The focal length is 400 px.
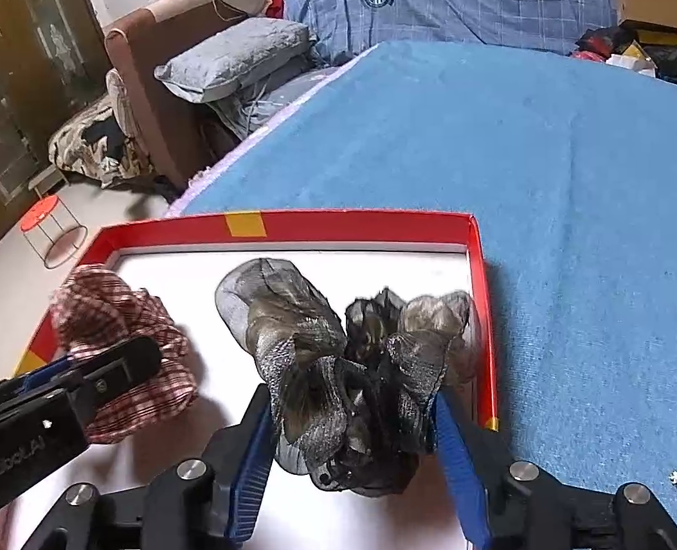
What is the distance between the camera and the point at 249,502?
7.6 cm

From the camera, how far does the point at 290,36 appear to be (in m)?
1.465

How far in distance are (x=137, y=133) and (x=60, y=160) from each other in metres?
1.273

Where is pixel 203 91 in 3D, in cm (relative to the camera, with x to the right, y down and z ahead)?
(-49.8, -67.5, 127.6)

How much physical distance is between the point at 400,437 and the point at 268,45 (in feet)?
5.431

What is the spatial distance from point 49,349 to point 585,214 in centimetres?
37.4

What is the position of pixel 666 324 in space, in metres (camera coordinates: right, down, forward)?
(0.184, 0.026, 0.164)

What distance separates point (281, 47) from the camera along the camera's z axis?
1439 mm

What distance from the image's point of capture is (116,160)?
163.8cm

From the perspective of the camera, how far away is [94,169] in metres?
1.982

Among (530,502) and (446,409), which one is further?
(446,409)

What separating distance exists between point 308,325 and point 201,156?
1791mm

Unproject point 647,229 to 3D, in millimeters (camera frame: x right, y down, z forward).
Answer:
(212, -34, 210)

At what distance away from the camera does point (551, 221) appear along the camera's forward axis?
0.231 m

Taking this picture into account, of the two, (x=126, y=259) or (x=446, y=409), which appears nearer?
(x=446, y=409)

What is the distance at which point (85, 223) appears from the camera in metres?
1.981

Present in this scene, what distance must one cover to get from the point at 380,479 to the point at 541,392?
96 millimetres

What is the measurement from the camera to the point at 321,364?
0.371 ft

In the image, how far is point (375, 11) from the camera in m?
1.372

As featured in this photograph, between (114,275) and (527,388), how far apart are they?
209mm

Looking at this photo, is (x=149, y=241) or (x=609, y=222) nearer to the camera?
(x=609, y=222)

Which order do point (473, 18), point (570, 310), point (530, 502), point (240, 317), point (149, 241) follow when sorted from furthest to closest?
point (473, 18) > point (149, 241) > point (570, 310) > point (240, 317) > point (530, 502)

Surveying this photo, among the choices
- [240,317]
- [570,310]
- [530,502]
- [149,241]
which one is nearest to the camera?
[530,502]
